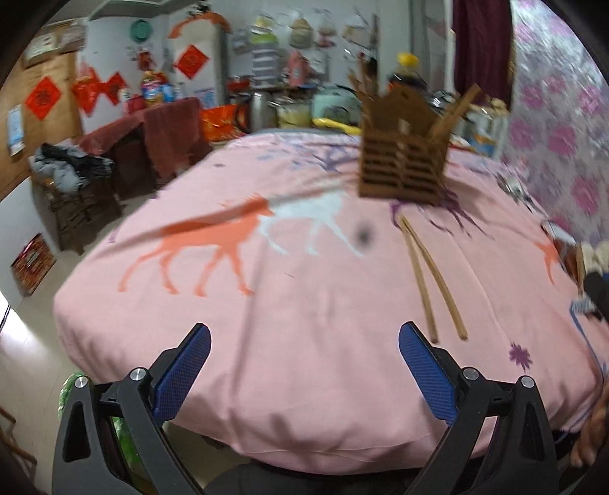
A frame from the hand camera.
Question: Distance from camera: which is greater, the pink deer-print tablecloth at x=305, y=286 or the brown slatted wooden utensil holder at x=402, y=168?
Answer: brown slatted wooden utensil holder

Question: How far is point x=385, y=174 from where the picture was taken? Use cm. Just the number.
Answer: 34.1

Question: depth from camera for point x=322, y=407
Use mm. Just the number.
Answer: 137

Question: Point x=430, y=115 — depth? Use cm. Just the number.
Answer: 30.2

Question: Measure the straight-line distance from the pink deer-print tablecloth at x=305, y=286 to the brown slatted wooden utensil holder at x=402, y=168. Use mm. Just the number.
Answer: 249

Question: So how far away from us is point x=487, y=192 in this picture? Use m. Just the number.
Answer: 0.416

